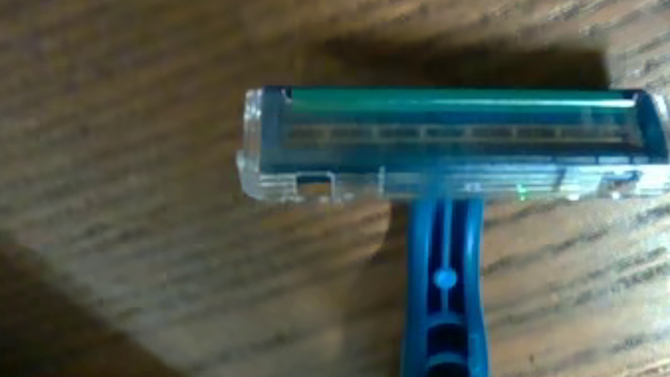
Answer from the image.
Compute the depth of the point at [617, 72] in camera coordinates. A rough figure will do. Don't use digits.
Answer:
Three inches
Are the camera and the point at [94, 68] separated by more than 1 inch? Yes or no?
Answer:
Yes
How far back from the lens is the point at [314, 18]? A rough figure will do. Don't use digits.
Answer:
Three inches
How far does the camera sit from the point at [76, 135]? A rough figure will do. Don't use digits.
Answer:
Three inches
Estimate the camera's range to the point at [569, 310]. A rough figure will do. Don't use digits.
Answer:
Three inches
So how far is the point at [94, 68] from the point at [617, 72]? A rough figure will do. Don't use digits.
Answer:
Two inches
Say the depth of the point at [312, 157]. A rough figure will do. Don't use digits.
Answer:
Three inches
